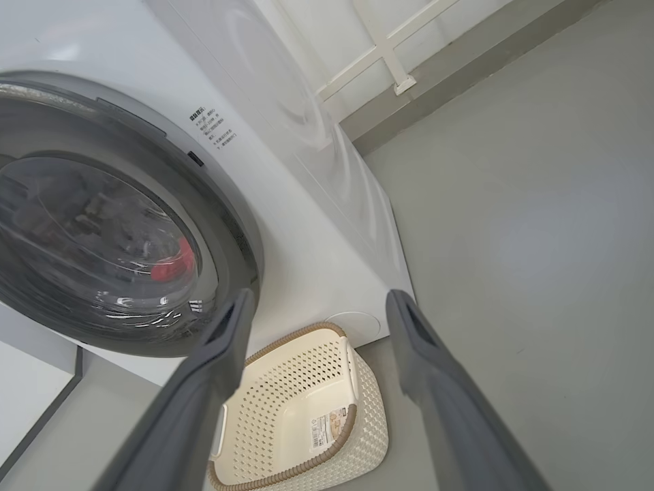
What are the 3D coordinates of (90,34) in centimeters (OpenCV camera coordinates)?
(-22.1, -19.8, 29.1)

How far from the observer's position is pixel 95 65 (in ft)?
1.010

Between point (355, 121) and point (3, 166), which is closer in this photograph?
point (3, 166)

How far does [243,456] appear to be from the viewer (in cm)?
54.8

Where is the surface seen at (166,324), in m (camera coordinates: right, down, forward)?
(-0.262, 0.128, 0.529)

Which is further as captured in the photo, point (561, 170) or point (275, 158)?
point (561, 170)

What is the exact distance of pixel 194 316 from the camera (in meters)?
0.504

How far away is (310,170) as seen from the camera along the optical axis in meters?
0.443

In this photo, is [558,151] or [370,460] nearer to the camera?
[370,460]

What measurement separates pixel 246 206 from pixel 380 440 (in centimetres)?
34.8

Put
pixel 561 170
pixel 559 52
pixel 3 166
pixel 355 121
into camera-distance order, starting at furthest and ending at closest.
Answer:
pixel 355 121, pixel 559 52, pixel 561 170, pixel 3 166

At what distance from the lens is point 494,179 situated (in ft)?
2.191

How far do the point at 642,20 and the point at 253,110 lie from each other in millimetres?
790

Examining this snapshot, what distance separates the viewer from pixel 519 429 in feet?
1.388

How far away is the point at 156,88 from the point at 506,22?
0.917 m

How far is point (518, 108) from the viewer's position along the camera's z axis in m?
0.733

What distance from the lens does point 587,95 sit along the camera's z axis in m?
0.630

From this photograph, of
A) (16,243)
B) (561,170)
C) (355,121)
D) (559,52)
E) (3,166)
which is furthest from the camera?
(355,121)

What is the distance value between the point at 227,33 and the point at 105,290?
452mm

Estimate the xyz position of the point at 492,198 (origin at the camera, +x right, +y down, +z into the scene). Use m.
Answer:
(0.310, -0.089, 0.645)

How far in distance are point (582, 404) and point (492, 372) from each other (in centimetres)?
10.7

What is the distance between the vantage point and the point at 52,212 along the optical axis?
435 mm
